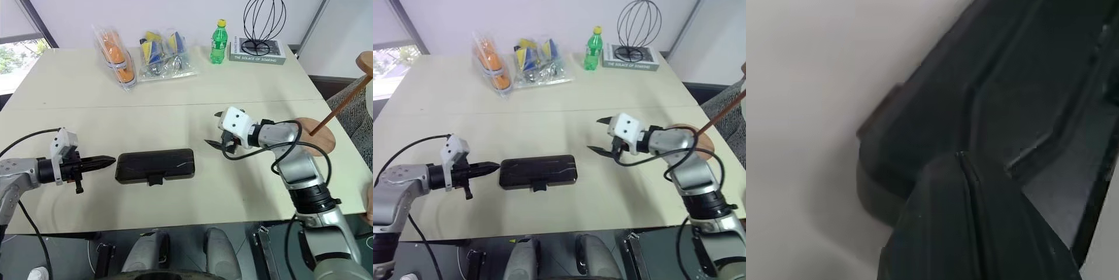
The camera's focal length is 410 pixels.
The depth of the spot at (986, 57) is 15.0 centimeters.
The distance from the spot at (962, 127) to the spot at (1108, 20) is 9.3 centimeters.
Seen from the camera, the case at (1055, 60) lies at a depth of 15.6 centimeters.
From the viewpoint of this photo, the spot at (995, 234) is 6.4 centimeters away.
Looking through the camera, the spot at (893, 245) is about 6.6 centimeters away.
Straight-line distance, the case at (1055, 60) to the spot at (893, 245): 11.5 centimeters.
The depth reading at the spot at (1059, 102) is 14.5 centimeters.
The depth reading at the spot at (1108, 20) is 17.6 centimeters.
